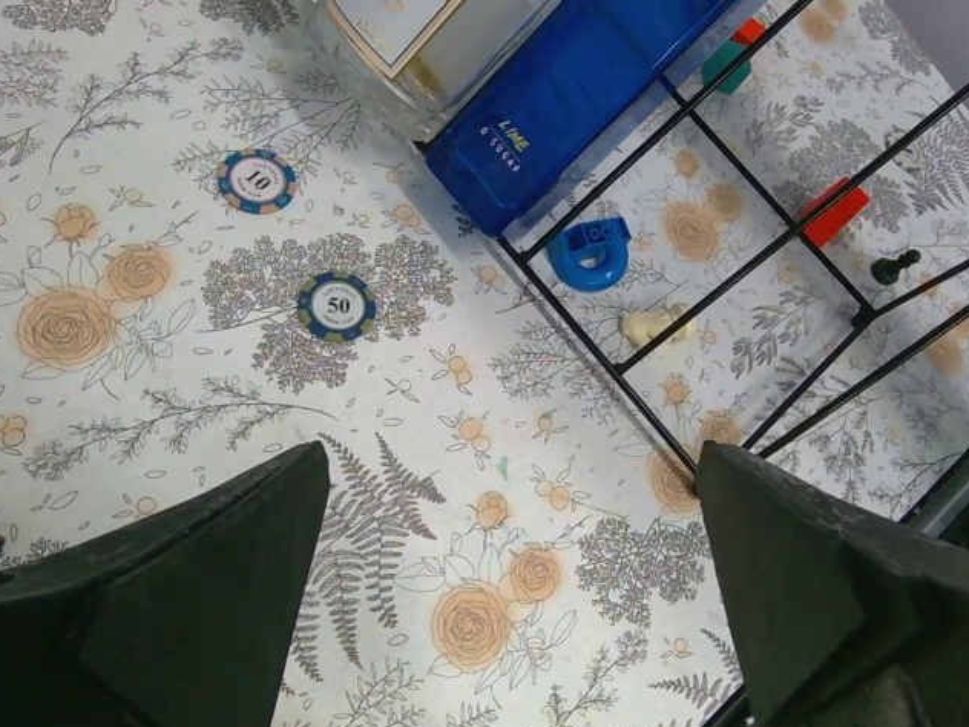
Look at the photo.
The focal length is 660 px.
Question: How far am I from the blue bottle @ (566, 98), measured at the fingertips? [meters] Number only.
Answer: 0.233

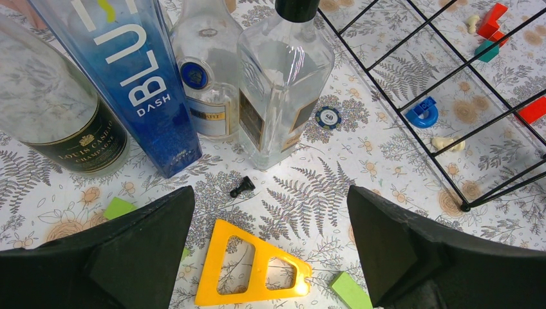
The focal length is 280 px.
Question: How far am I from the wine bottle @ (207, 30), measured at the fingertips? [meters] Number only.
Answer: 0.173

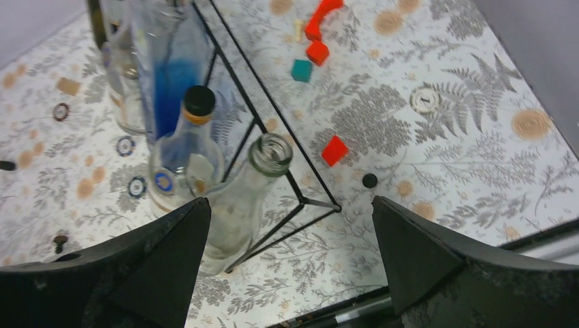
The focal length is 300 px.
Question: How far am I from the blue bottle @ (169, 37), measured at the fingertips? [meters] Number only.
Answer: 0.206

